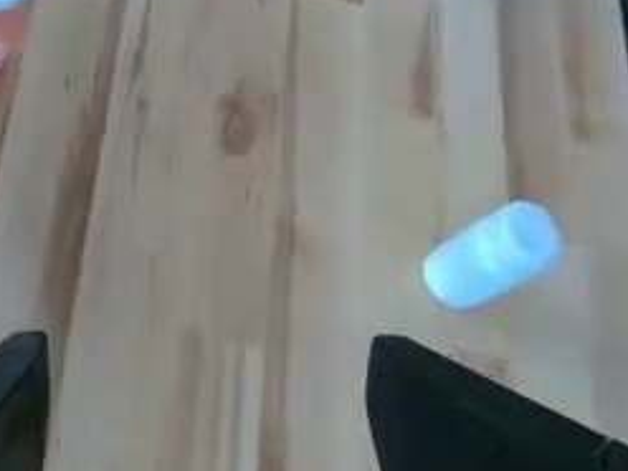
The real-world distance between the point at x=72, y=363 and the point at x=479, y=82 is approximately 286 mm.
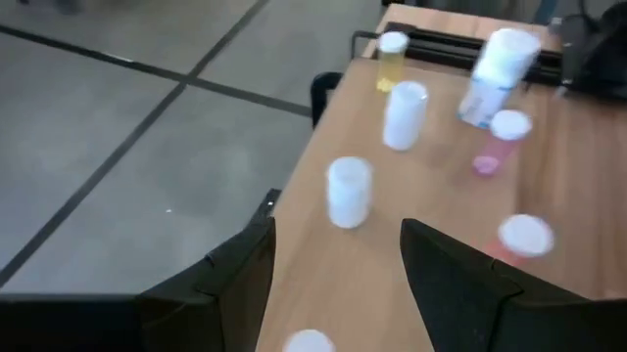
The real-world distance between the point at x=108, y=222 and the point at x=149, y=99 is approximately 798 mm.
